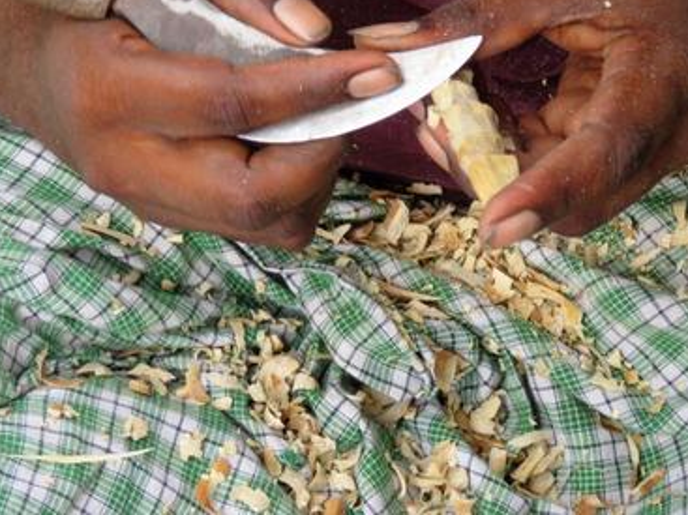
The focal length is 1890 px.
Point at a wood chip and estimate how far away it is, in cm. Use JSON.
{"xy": [83, 457], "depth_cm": 64.0}
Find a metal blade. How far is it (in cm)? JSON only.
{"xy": [248, 44], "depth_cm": 55.0}
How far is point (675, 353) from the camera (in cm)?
65.7
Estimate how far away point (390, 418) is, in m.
0.675
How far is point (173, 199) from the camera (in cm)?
58.9
